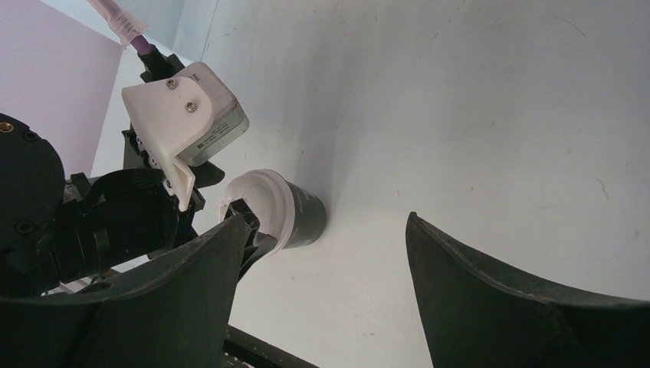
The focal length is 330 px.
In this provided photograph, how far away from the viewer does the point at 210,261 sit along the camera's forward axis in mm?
105

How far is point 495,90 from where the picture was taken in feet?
1.088

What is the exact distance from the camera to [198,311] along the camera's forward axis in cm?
9.6

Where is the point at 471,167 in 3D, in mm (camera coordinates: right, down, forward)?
(144, -17, 330)

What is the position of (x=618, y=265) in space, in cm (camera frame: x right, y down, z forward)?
(23.1, 6.5, 26.0)

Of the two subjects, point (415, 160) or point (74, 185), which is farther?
point (415, 160)

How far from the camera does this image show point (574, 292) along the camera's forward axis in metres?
0.069

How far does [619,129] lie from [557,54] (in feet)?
0.288

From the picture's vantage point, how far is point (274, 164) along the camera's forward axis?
1.525ft

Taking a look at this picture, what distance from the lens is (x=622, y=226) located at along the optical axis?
0.263m

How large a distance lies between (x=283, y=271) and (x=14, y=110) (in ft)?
2.232

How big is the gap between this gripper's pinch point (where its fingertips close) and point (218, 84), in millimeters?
91

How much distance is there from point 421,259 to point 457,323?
3.5 centimetres

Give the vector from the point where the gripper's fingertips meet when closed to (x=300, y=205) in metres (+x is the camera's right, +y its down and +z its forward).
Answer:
(-0.026, 0.004, 0.182)

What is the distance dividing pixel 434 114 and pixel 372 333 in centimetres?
24.4

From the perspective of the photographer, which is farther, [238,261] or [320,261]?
[320,261]

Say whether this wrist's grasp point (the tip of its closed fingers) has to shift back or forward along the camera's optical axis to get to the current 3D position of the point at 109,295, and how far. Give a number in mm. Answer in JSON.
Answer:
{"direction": "back", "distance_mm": 86}

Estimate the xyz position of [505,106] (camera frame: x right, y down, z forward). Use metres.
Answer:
(0.175, -0.077, 0.324)

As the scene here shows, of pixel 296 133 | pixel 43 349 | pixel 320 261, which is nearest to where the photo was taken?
pixel 43 349

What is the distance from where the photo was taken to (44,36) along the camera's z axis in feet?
2.274

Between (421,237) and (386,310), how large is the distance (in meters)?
0.251

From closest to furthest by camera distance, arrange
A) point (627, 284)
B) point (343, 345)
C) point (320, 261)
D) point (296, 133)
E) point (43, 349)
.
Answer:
point (43, 349), point (627, 284), point (343, 345), point (320, 261), point (296, 133)

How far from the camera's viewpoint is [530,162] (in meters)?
0.304

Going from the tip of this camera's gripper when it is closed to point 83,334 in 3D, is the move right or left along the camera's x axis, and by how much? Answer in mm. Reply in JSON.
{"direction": "left", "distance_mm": 37}

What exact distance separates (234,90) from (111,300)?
52.1 cm

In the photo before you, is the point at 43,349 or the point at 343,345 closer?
the point at 43,349

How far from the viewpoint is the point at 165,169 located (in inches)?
7.32
